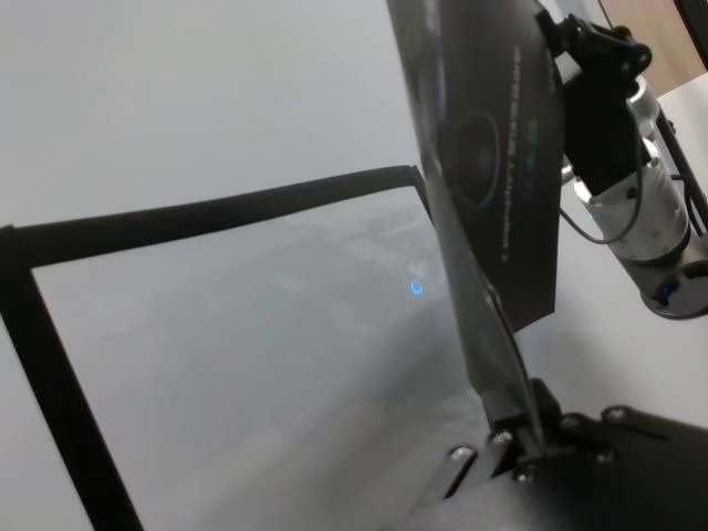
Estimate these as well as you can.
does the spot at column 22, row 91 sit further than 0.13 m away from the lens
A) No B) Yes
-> B) Yes
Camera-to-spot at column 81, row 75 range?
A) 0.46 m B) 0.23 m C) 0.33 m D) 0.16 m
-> C) 0.33 m
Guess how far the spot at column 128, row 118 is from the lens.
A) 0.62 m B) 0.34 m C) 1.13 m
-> B) 0.34 m
